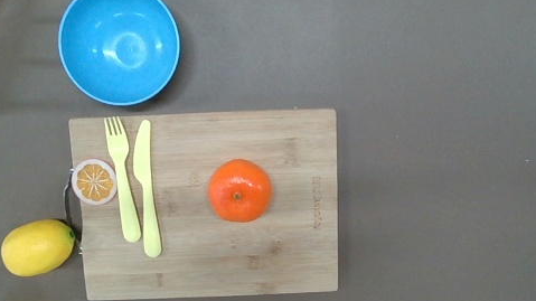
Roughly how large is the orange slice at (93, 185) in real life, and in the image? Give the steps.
Actual span ≈ 5.6 cm
Edge pixels: (93, 159), (93, 204)
Apparent span = 204 - 159 = 45 px
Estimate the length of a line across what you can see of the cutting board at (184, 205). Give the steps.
Actual span ≈ 32.3 cm
Edge pixels: (80, 209), (337, 200)
Apparent span = √((337 - 80)² + (209 - 200)²) = 257 px
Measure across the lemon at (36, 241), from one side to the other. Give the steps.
Actual span ≈ 6.1 cm
Edge pixels: (31, 223), (45, 271)
Apparent span = √((45 - 31)² + (271 - 223)²) = 50 px
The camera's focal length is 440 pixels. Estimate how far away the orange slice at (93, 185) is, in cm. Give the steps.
Depth = focal length × actual span / apparent span = 440 × 5.6 / 45 = 54.8 cm
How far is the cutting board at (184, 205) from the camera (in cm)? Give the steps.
Depth = focal length × actual span / apparent span = 440 × 32.3 / 257 = 55.3 cm
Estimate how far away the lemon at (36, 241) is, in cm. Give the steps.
Depth = focal length × actual span / apparent span = 440 × 6.1 / 50 = 53.7 cm
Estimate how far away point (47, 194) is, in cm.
55.5
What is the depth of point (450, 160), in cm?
55.7
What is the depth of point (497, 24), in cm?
53.4
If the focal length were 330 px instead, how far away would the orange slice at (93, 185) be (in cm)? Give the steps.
Depth = focal length × actual span / apparent span = 330 × 5.6 / 45 = 41.1 cm
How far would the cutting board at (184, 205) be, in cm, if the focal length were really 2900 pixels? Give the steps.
Depth = focal length × actual span / apparent span = 2900 × 32.3 / 257 = 364.5 cm
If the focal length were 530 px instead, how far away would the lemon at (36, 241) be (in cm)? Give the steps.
Depth = focal length × actual span / apparent span = 530 × 6.1 / 50 = 64.7 cm
